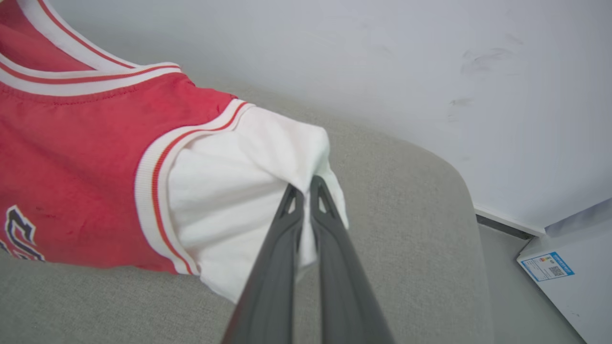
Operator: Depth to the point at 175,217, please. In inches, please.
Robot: 5 in
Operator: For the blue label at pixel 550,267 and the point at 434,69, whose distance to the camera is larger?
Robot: The blue label at pixel 550,267
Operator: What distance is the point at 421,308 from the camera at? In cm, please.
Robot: 25 cm
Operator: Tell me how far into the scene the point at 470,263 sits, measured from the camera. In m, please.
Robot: 0.31 m
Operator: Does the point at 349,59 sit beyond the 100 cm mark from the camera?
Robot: No
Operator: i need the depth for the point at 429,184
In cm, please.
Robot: 37 cm
